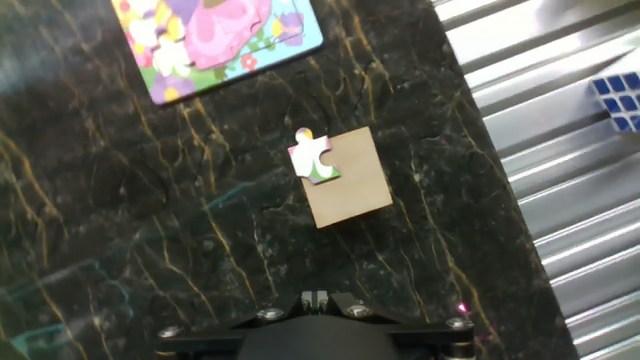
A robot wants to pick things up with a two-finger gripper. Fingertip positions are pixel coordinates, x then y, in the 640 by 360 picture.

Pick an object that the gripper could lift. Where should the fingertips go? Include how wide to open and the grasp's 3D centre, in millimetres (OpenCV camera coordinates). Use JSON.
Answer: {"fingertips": [[285, 185], [385, 152]], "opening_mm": 81, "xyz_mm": [10, -5, 349]}

